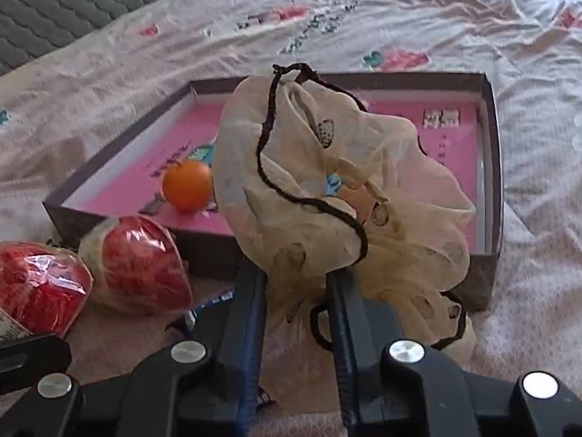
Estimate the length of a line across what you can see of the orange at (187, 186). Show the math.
Physical size: about 3.6 cm
Endpoints: (187, 160), (187, 213)
Size in the image = 213 - 160 = 53 px
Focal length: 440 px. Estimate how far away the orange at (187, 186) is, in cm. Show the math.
Depth = focal length * physical size / size in the image = 440 * 3.6 / 53 = 29.9 cm
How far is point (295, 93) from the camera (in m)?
0.133
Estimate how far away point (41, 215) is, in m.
0.322
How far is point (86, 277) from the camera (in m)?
0.166
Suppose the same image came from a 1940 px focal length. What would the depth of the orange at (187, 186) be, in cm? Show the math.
Depth = focal length * physical size / size in the image = 1940 * 3.6 / 53 = 131.8 cm
